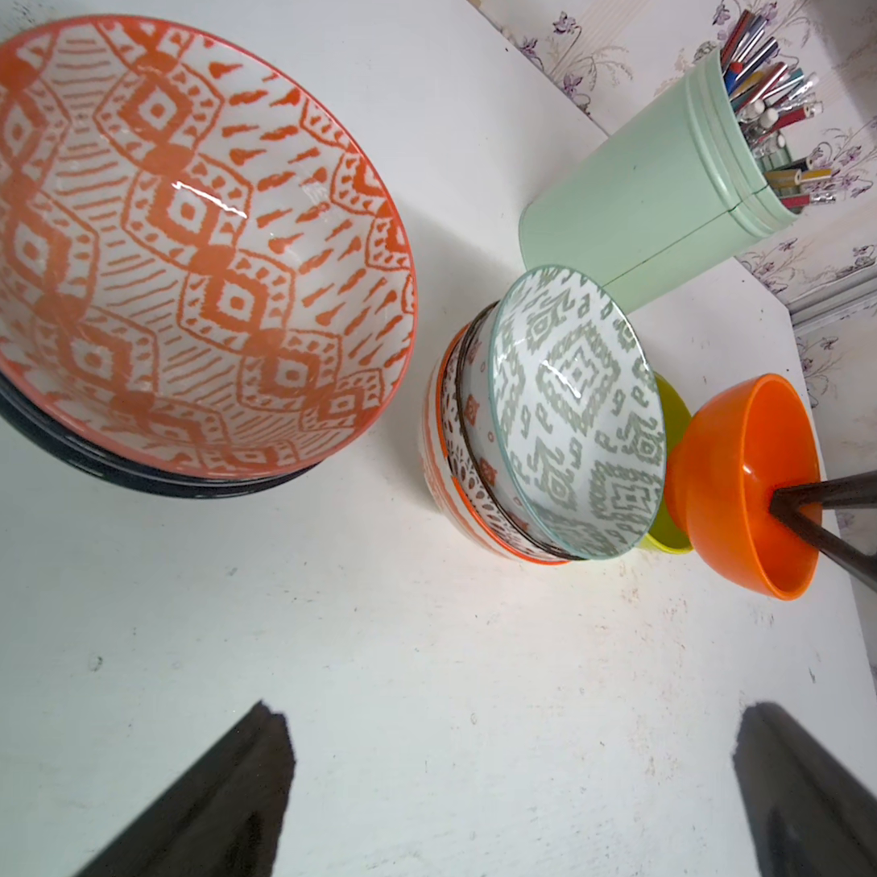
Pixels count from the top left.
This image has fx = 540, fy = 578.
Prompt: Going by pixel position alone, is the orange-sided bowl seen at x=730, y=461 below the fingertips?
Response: No.

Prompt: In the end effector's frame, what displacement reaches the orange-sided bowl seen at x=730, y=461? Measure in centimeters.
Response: Right by 10.4 cm / down by 4.9 cm / forward by 16.9 cm.

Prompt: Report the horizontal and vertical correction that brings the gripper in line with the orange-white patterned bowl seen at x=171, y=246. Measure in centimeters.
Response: Left by 11.5 cm / up by 5.6 cm.

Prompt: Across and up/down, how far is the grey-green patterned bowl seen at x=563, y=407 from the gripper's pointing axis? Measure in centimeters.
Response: Right by 2.1 cm / down by 2.7 cm.

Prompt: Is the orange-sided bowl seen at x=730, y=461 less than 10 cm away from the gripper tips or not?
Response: No.

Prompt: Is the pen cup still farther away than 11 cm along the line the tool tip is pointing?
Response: Yes.

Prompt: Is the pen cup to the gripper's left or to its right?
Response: Right.

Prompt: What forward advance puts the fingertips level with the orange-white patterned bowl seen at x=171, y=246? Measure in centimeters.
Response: Roughly 12.2 cm.

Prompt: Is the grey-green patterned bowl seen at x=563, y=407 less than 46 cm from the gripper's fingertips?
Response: Yes.

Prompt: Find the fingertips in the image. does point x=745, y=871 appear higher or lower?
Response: Lower.

